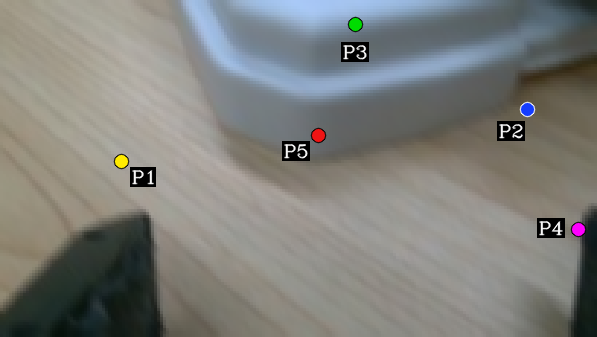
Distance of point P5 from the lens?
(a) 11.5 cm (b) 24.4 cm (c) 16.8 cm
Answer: a
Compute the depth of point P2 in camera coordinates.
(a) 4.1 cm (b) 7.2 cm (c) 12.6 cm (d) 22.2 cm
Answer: c
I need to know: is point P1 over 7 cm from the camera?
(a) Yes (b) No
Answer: a
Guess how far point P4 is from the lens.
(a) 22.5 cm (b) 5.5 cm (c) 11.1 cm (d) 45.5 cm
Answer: c
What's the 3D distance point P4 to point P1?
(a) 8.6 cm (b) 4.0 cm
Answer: a
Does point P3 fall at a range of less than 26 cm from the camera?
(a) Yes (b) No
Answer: a
